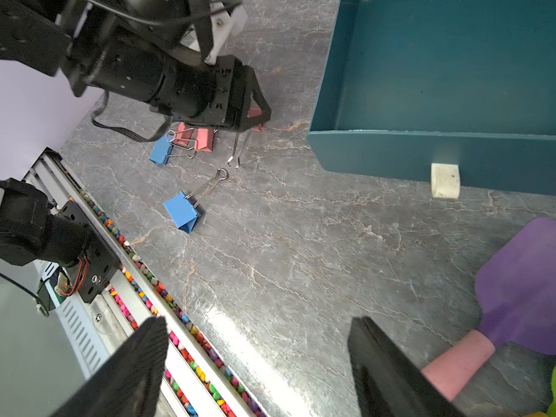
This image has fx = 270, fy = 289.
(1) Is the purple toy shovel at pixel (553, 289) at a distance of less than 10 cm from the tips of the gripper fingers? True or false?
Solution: false
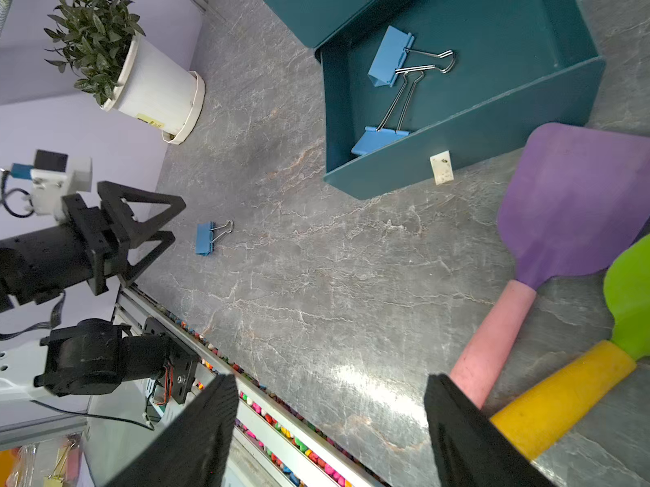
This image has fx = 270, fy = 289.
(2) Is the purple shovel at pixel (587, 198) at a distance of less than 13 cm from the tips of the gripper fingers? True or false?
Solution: false
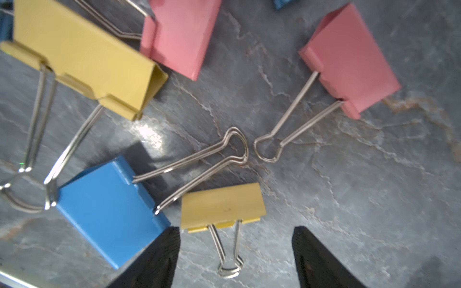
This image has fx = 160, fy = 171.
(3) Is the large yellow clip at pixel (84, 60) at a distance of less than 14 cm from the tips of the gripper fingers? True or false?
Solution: true
